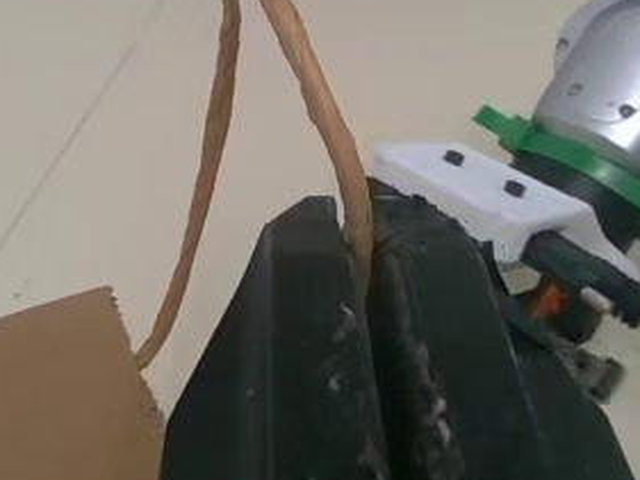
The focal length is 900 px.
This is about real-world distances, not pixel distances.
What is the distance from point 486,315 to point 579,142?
0.221 meters

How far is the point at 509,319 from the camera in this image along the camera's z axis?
73 mm

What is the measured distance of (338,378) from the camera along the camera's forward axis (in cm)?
6.3

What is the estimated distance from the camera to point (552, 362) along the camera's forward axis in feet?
0.231

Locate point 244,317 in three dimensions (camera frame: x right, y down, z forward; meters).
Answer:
(-0.006, 0.006, 0.072)

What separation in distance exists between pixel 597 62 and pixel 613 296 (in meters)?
0.083

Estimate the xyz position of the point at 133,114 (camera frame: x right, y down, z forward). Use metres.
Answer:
(-0.100, -0.067, 0.477)

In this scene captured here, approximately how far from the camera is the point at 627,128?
0.271 metres

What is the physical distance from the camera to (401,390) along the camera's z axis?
66 mm

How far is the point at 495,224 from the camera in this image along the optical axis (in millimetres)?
232

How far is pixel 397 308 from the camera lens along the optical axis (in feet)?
0.233

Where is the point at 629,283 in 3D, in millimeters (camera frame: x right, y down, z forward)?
(80, 11, 240)

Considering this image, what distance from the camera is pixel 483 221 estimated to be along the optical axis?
0.766 ft

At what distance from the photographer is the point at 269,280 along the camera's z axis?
72 mm
